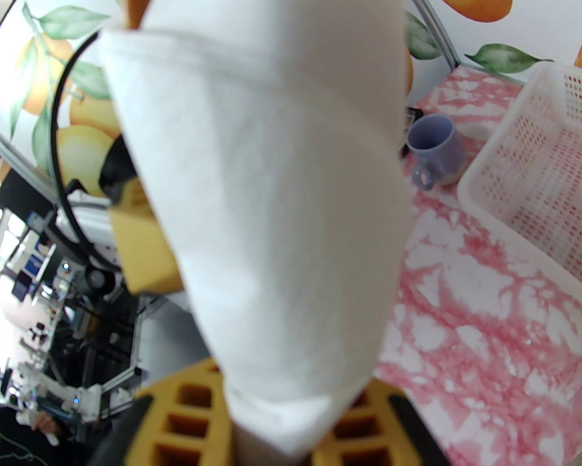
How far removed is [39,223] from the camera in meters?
0.744

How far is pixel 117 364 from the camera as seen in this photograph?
9.193 feet

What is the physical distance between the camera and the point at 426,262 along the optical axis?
402 millimetres

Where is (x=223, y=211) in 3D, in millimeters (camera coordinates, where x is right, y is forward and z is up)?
(-7, 42, 1)

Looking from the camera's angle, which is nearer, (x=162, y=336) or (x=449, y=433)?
(x=449, y=433)

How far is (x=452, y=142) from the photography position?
0.381 m

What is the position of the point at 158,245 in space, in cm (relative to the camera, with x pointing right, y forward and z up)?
(-3.5, 8.9, -0.8)

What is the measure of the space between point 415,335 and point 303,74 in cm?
39.8

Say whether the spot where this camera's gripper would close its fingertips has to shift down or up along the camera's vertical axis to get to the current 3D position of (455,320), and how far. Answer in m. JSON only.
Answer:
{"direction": "down", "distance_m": 0.079}

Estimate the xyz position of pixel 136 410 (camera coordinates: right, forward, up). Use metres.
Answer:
(-0.031, 0.053, -0.043)

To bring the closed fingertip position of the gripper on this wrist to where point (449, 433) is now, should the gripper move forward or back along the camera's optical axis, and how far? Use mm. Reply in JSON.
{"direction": "forward", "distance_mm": 138}

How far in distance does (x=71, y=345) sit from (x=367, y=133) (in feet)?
13.997

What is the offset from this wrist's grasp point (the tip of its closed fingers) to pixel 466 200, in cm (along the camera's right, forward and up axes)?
(21.9, 20.3, 7.1)

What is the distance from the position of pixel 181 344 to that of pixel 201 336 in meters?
0.082

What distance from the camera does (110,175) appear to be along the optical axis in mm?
212

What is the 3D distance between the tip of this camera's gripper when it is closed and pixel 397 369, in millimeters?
328

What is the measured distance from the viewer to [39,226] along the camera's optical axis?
744 millimetres

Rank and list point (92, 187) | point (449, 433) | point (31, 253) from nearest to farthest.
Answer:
point (449, 433) < point (92, 187) < point (31, 253)

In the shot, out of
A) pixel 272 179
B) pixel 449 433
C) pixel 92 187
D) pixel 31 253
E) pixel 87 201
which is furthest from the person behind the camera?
pixel 31 253

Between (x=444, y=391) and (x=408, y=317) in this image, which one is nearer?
(x=444, y=391)

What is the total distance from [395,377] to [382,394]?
341mm

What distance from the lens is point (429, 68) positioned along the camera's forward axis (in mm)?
647

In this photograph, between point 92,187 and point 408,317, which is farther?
point 92,187

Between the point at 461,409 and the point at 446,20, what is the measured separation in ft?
2.609

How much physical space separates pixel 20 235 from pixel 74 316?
1842 millimetres

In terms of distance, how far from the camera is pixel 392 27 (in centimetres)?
4.4

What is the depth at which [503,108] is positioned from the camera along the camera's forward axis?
1.388 ft
